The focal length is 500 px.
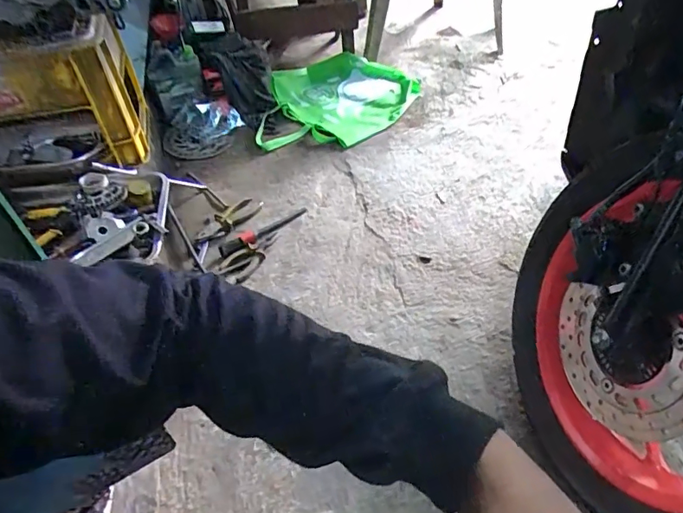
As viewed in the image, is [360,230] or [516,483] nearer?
[516,483]

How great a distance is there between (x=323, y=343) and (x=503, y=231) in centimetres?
85.8

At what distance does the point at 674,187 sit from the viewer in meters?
0.497

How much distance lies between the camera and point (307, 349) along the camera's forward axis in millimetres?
322

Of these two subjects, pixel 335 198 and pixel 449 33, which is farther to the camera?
pixel 449 33

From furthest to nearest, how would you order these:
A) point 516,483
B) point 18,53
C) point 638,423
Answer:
point 18,53
point 638,423
point 516,483

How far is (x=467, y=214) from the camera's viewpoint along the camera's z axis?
1.130 meters

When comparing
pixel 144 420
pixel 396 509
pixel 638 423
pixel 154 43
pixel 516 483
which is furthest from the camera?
pixel 154 43

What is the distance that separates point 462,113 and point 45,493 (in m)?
1.286

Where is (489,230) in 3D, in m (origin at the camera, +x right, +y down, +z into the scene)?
(0.332, -0.059, 1.094)

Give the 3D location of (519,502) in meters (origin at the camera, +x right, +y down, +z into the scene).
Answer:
(0.092, 0.126, 0.250)

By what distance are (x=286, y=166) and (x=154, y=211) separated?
0.410 meters

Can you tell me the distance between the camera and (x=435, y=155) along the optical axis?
4.284 feet

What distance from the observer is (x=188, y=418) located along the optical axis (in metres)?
0.816

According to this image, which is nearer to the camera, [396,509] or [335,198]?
[396,509]

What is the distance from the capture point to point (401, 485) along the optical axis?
72.2cm

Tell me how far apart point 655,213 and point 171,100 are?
1.233 metres

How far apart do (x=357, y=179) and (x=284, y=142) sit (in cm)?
24.1

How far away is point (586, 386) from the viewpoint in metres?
0.629

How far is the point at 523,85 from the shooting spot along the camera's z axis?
1.471 meters

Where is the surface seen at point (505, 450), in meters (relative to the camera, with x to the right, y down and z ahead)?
(0.090, 0.106, 0.268)

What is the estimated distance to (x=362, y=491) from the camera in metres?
0.719

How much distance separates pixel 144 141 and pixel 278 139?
0.360 meters
